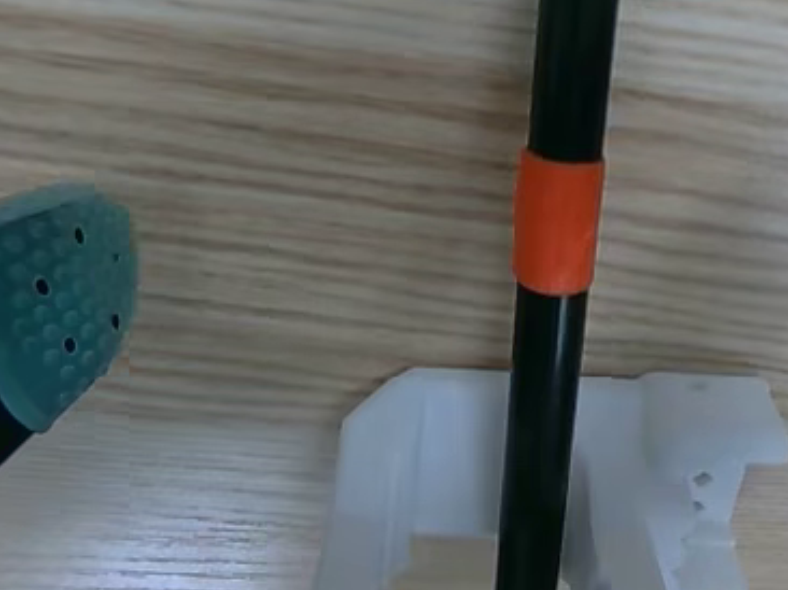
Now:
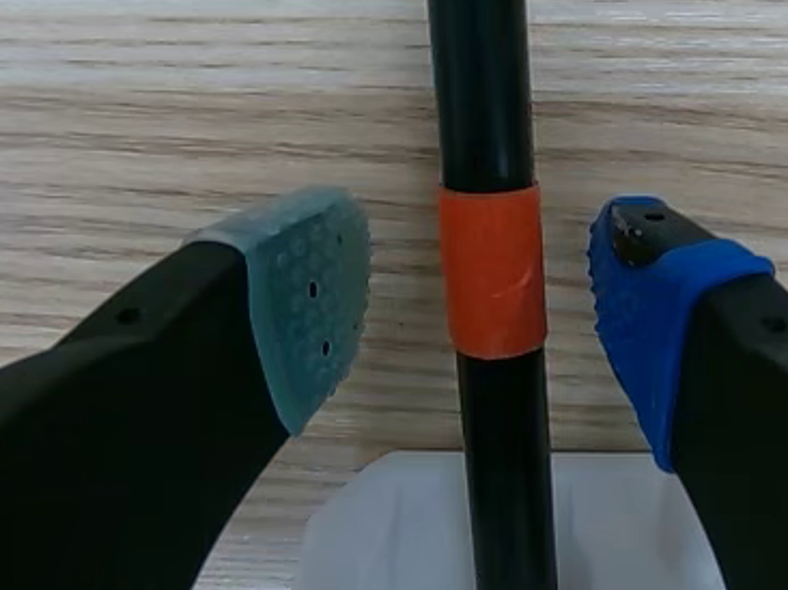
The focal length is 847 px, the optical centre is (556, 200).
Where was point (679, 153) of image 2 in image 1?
[689, 137]
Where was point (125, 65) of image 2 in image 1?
[221, 10]
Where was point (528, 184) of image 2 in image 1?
[599, 158]
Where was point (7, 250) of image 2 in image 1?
[77, 164]
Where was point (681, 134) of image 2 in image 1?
[694, 121]
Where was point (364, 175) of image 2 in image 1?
[424, 128]
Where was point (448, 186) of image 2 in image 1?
[536, 150]
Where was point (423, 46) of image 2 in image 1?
[493, 25]
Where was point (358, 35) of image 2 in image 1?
[438, 9]
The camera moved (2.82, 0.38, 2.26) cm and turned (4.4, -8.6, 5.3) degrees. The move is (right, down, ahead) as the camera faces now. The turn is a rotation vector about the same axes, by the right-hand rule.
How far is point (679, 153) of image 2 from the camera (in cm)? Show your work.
Same point in image 1: (689, 137)
Lens distortion: small
Corrected for the turn = (689, 137) rotated by (-4.4, 8.6, -5.3) degrees = (819, 183)
Parallax in x = 819 − 679 = 140 px
Pixels from centre = 819 − 556 = 263 px
Depth = (focal length × move right − pixels from centre × move ahead) ÷ parallax = (847 × 2.82 − 263 × 2.26) ÷ 140 = (2388.54 − 594.38) ÷ 140 = 1794.16 ÷ 140 = 12.8 cm
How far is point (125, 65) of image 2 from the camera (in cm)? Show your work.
Same point in image 1: (221, 10)
Lens distortion: small
Corrected for the turn = (221, 10) rotated by (-4.4, 8.6, -5.3) degrees = (352, 109)
Parallax in x = 352 − 125 = 227 px
Pixels from centre = 352 − 556 = -204 px
Depth = (focal length × move right − pixels from centre × move ahead) ÷ parallax = (847 × 2.82 − (-204) × 2.26) ÷ 227 = (2388.54 − (-461.04)) ÷ 227 = 2849.58 ÷ 227 = 12.6 cm
